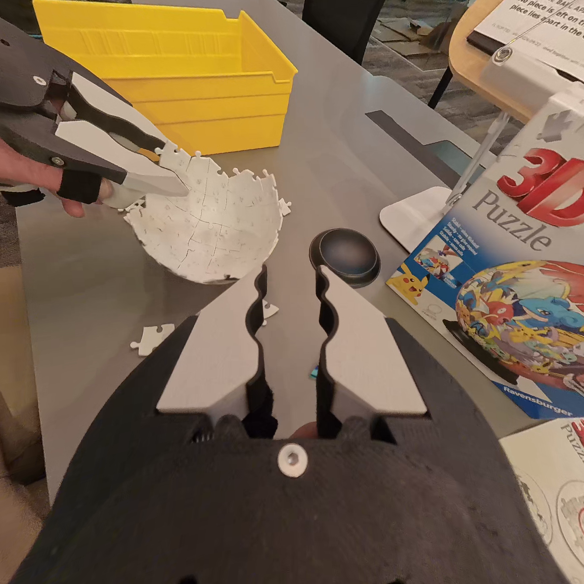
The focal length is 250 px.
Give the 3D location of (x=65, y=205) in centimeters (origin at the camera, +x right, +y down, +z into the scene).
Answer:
(-19.4, -7.4, 20.9)

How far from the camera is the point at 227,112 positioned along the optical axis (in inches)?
12.72

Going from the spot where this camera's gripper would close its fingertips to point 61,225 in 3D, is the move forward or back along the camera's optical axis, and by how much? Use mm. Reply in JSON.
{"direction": "forward", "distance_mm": 121}

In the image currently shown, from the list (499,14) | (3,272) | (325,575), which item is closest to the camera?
(325,575)

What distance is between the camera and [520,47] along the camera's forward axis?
21.0 centimetres

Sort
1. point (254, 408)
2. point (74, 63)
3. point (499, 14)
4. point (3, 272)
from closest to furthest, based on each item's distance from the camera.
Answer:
1. point (254, 408)
2. point (74, 63)
3. point (499, 14)
4. point (3, 272)

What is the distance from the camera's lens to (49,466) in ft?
0.573

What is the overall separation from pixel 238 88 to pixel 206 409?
374mm

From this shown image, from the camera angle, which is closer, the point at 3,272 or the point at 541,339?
the point at 541,339

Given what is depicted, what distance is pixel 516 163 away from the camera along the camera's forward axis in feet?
0.501

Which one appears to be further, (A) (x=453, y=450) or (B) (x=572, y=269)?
(B) (x=572, y=269)

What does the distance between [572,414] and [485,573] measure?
0.898 ft

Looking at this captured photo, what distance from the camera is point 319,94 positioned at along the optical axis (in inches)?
20.28

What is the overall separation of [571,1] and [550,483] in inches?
15.80

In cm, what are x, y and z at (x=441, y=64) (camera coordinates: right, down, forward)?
(163.7, -250.1, 268.8)

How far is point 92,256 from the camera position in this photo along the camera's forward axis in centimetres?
26.0

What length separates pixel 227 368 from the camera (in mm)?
73

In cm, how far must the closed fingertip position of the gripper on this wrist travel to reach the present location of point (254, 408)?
9.3

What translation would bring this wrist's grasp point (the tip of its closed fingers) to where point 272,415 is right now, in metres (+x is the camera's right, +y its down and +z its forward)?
(-0.018, 0.121, 0.057)

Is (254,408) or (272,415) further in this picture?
(272,415)

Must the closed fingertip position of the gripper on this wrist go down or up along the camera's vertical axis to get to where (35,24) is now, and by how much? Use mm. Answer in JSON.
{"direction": "up", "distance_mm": 481}

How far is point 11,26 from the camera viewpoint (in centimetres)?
15.6

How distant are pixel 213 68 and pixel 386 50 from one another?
333.9 cm

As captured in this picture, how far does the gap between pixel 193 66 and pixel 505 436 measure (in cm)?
66.4

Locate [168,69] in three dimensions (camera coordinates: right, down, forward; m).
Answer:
(-0.206, -0.372, 0.409)

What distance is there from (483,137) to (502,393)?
2.568 m

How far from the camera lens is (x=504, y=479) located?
0.051 m
